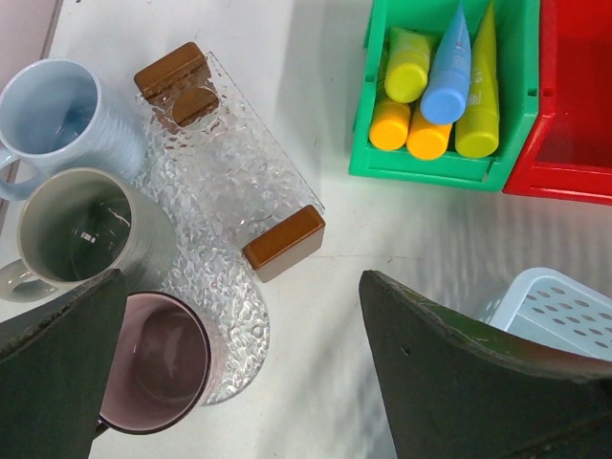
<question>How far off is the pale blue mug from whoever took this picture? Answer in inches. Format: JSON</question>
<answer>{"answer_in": 15.7}</answer>
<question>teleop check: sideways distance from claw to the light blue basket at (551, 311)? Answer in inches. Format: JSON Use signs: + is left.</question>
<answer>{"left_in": -8.7}</answer>
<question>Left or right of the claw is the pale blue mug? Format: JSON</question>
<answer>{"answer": "left"}</answer>
